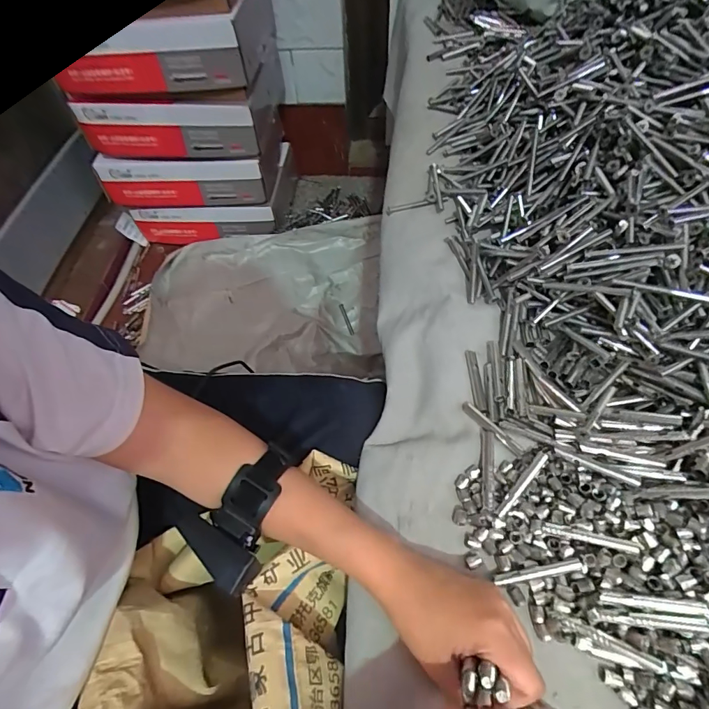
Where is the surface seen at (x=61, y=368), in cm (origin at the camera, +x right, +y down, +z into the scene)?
(-17.2, 0.8, 25.3)

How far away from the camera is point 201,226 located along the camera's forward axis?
3.663ft

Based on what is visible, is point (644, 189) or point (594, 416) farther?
point (644, 189)

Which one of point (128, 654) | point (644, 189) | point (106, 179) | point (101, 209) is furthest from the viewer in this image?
point (101, 209)

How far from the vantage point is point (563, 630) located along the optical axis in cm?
31.2

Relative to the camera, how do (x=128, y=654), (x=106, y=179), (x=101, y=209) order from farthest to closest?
1. (x=101, y=209)
2. (x=106, y=179)
3. (x=128, y=654)

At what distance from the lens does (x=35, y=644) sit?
0.273m

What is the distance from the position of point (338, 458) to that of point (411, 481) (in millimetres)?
74

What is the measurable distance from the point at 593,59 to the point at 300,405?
1.774 feet

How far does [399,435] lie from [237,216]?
879 mm

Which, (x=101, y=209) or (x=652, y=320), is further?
(x=101, y=209)

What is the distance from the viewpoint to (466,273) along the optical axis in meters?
0.504

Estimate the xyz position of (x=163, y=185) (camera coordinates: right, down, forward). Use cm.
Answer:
(-44.7, -39.5, 100.9)

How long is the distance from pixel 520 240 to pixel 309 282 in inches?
22.39

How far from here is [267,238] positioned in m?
1.044

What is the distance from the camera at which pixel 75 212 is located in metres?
1.055

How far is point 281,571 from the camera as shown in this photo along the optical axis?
356mm

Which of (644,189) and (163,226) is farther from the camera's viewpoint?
(163,226)

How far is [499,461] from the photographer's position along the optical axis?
0.384 metres

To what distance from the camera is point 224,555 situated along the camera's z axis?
0.317 metres

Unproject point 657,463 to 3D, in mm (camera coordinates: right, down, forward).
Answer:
(249, 90, 354)

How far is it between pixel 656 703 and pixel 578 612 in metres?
0.063

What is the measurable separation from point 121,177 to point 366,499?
976 millimetres
